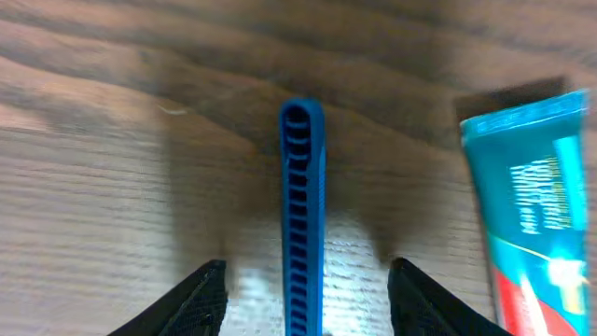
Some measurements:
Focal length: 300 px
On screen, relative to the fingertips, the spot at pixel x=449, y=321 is lower.
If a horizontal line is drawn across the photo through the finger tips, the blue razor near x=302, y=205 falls above it.
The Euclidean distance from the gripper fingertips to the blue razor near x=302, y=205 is 2 cm.
